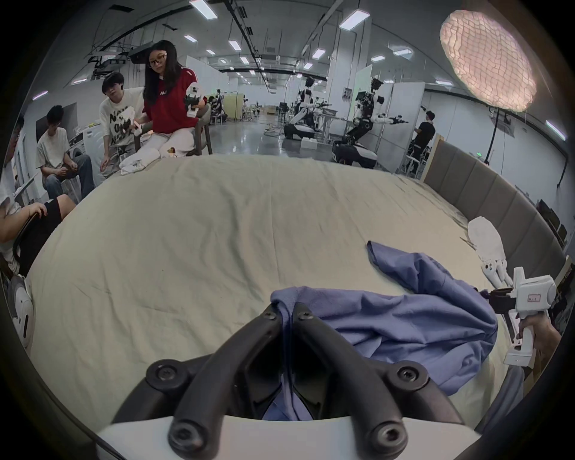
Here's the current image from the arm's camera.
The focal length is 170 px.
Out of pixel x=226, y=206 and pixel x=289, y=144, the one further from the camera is pixel x=289, y=144.
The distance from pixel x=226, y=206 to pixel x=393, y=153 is 315 centimetres.
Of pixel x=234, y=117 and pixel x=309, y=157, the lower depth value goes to pixel x=309, y=157.
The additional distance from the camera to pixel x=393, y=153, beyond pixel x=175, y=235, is 213 centimetres.
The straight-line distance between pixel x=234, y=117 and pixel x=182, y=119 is 621 centimetres.
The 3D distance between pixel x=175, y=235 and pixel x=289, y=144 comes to 346 centimetres.
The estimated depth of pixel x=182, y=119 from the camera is 82 centimetres.
